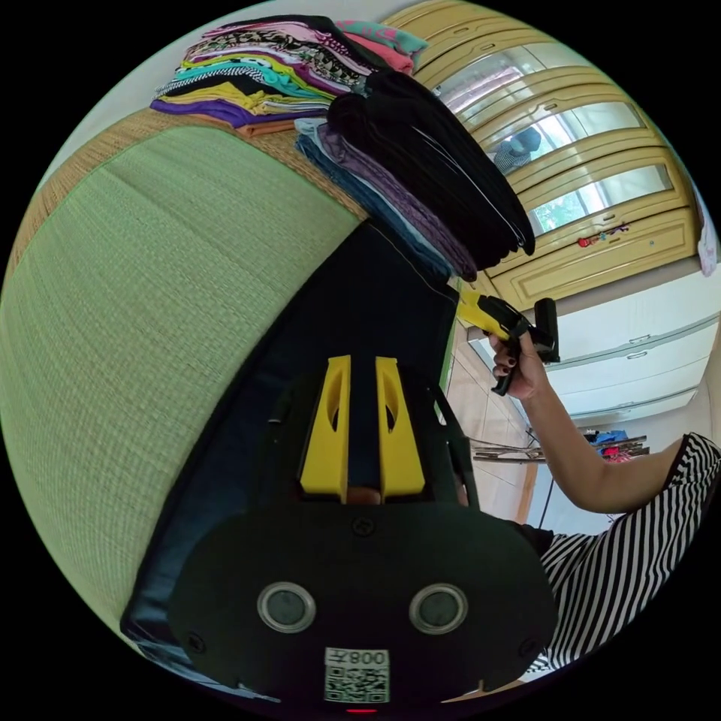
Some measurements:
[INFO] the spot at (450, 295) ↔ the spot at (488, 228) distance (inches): 7
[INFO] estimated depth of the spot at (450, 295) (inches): 19
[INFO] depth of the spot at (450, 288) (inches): 19
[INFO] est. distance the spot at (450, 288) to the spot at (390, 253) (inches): 7
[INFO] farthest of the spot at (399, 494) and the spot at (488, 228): spot at (488, 228)
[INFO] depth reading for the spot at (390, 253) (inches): 15
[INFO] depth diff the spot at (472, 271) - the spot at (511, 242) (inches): 4
